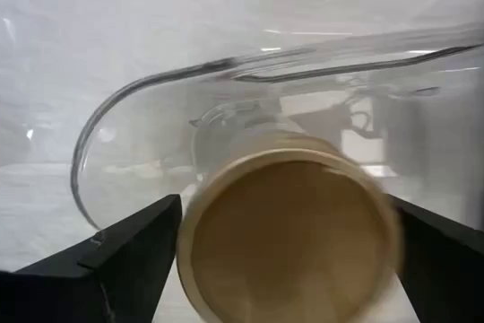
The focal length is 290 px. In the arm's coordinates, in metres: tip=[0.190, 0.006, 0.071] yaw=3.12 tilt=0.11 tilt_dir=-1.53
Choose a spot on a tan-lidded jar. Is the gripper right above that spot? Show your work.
Tan-lidded jar: at (289, 239)
Going straight down, the gripper lands at: (284, 211)
Offset right in the picture ≈ 0.000 m
Offset up in the picture ≈ -0.003 m
Picture right, in the arm's axes = (cos(yaw), sin(yaw)) = (cos(3.12), sin(3.12)) = (-1.000, 0.022)
Picture up, in the arm's axes = (-sin(yaw), cos(yaw)) = (-0.022, -1.000)
Move = offset right * picture right + offset up * picture up = 0.000 * (-1.000, 0.022) + (-0.003) * (-0.022, -1.000) = (0.000, 0.003) m
Target = tip + move = (0.190, 0.006) + (0.000, 0.003) = (0.190, 0.009) m
Distance to move = sqrt(0.000^2 + 0.003^2) = 0.003 m
Lined up (within 0.02 m)? 0.003 < 0.02, so yes
